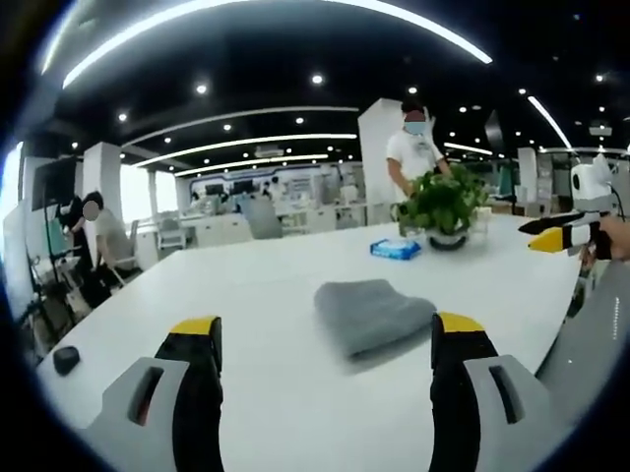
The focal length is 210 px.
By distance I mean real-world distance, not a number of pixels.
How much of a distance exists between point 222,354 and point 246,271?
41.4 centimetres

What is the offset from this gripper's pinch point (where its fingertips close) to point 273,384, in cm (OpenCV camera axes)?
(-6.3, 15.5, 8.8)

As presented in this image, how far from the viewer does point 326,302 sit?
0.355 m

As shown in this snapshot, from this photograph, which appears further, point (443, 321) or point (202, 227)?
point (202, 227)

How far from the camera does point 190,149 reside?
14.061 feet

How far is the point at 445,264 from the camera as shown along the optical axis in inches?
22.08

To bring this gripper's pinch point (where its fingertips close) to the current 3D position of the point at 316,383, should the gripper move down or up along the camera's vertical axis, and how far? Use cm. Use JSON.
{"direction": "down", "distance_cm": 15.0}

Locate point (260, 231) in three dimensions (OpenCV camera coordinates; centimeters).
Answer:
(-53.8, 2.5, 174.1)

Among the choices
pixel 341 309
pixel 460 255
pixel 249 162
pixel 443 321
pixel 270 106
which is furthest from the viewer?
pixel 249 162

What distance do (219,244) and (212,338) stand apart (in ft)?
9.153

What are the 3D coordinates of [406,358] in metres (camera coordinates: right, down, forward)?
(0.118, 0.185, 0.239)

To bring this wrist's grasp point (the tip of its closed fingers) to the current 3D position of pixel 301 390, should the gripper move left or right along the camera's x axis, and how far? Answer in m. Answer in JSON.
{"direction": "left", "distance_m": 0.024}

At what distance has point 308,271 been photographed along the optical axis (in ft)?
2.076

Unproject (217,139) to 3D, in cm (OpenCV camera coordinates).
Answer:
(-260.7, -220.1, 433.3)

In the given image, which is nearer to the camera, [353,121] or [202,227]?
[202,227]

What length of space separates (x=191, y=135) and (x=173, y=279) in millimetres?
4574

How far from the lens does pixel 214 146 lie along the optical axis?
4.451 meters

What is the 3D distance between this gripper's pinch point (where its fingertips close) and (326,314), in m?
0.224

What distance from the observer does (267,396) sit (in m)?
0.191

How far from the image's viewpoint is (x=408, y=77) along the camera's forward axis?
9.262 feet

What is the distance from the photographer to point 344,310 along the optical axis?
0.328 metres

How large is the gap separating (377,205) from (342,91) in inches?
88.65

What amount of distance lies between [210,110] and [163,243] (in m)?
2.439

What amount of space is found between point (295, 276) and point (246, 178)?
554.9 centimetres

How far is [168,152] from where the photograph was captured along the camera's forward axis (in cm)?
406.0

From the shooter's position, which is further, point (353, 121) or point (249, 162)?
point (249, 162)

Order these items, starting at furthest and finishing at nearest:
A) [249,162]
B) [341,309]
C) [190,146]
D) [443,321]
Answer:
1. [249,162]
2. [190,146]
3. [341,309]
4. [443,321]
